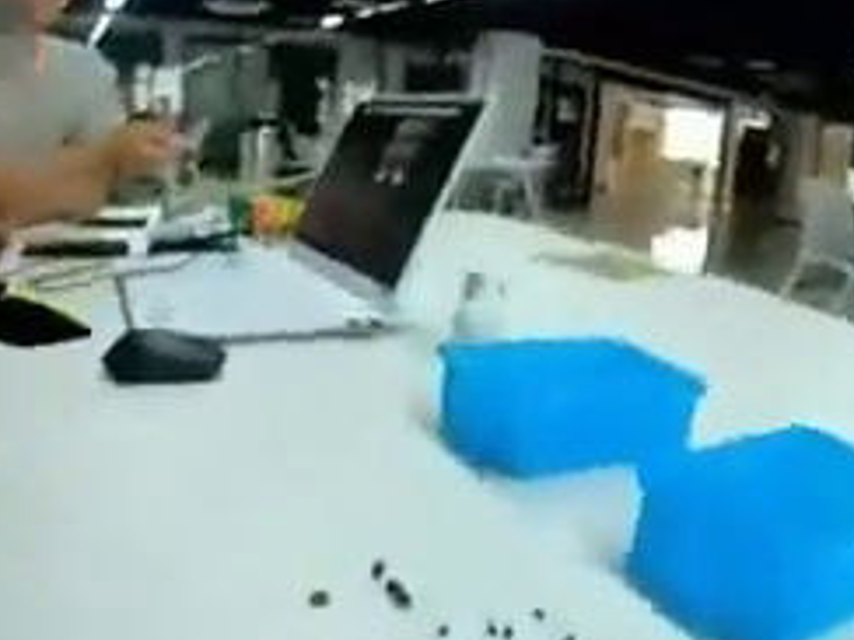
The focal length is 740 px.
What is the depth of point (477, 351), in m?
0.540
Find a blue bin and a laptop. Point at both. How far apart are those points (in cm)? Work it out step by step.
Blue bin: at (533, 407), depth ≈ 43.7 cm
Laptop: at (330, 285), depth ≈ 82.9 cm
Offset across the image ≈ 20.7 cm
Depth offset = 82.9 - 43.7 = 39.2 cm
Distance = sqrt(offset across the image^2 + depth offset^2) = sqrt(20.7^2 + 39.2^2) = 44.3 cm
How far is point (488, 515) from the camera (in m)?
0.401
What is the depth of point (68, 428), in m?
0.435
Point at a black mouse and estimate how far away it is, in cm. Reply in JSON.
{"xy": [152, 354], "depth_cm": 52.9}
